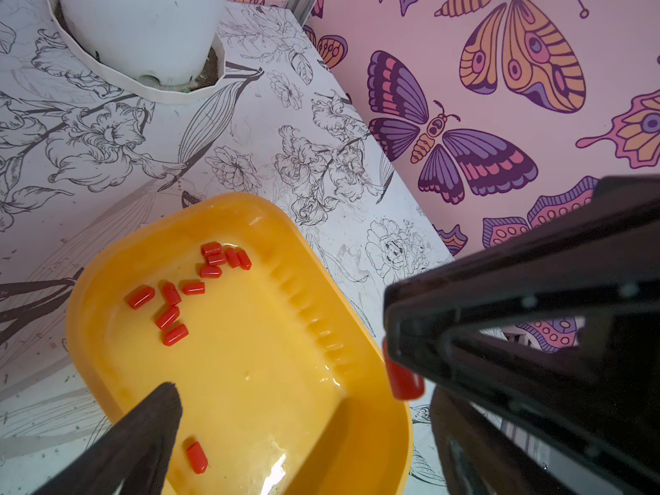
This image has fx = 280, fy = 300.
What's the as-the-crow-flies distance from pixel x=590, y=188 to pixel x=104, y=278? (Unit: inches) Around 22.8 inches.
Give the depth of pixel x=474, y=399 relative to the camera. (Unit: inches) Around 3.0 inches.
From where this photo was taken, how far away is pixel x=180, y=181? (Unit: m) Around 0.259 metres.
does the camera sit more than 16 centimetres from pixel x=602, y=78 Yep.
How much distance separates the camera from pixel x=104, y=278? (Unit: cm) Around 15.5 centimetres.
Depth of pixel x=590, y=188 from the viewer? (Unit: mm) Around 427 millimetres.
